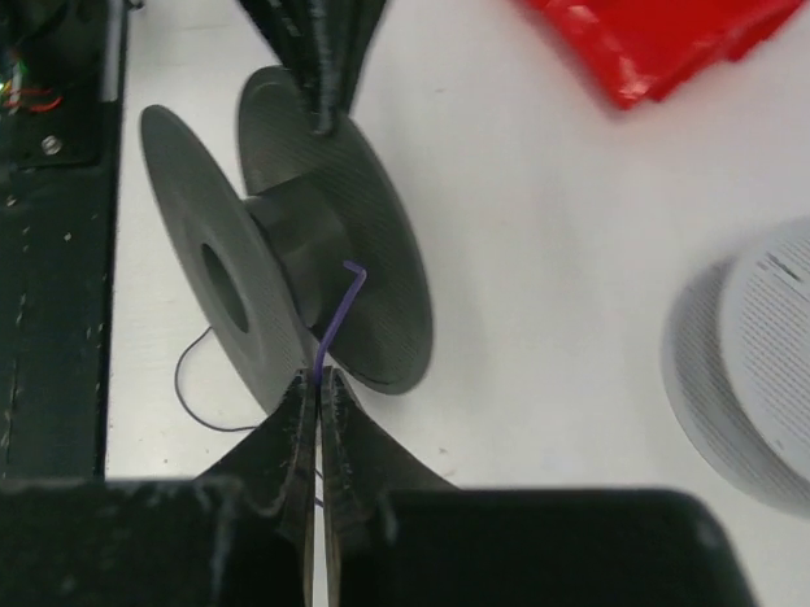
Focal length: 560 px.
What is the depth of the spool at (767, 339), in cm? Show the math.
Real size ~ 18.1 cm
Edges: (767, 235), (767, 503)
Apparent size = 503 - 235 = 268 px
Distance from the camera = focal length * real size / apparent size = 560 * 18.1 / 268 = 37.8 cm
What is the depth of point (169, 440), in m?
0.389
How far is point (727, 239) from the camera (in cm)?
44.0
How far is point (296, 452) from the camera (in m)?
0.091
